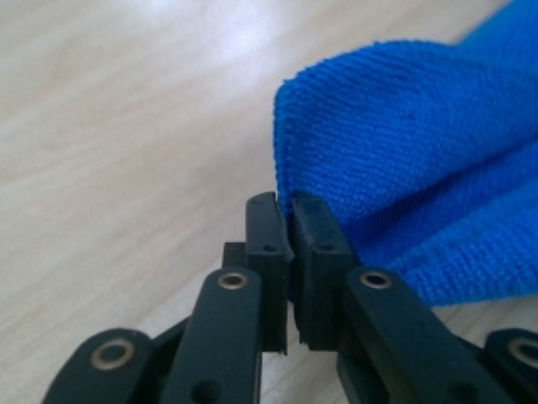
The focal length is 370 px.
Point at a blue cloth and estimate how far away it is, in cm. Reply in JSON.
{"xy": [439, 137], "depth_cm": 12.2}
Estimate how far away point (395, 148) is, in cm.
10.6
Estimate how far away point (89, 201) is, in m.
0.157
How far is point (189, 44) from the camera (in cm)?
20.4
